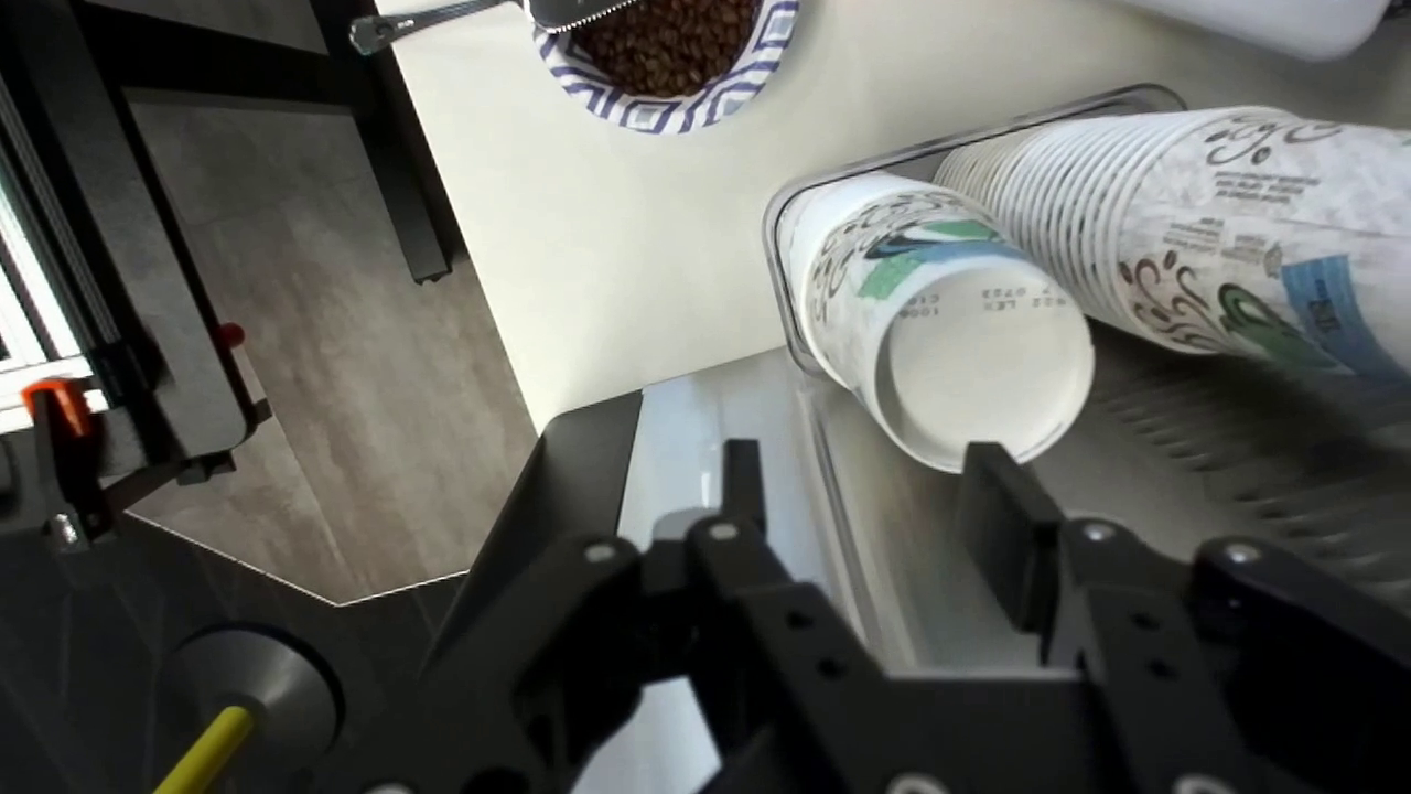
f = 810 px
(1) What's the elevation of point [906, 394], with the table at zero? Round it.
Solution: 28 cm.
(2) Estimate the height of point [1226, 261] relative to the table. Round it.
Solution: 27 cm.
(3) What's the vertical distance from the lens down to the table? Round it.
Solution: 52 cm.
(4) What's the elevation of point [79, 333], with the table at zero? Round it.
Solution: 3 cm.
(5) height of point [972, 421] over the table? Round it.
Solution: 28 cm.
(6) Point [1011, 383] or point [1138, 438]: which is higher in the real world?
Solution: Point [1011, 383].
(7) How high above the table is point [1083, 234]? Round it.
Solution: 20 cm.
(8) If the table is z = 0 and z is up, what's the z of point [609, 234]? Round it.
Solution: 0 cm.
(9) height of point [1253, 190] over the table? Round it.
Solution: 27 cm.
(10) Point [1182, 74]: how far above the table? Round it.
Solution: 0 cm.
